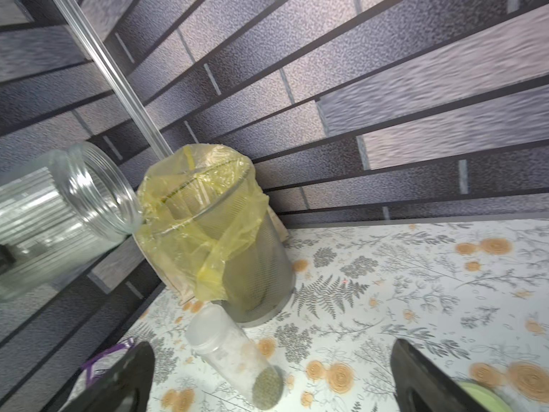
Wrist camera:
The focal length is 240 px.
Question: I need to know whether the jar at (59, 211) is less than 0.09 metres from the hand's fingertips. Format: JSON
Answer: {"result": false}

